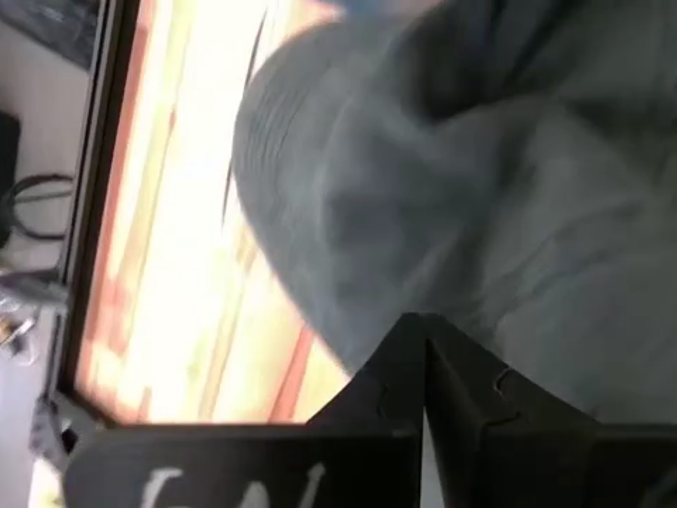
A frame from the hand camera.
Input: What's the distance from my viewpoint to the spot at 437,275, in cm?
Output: 13.2 centimetres
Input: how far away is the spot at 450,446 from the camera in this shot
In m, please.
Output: 0.075 metres
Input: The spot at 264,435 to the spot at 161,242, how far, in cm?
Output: 39.9 centimetres
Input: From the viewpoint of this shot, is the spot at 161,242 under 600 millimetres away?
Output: yes
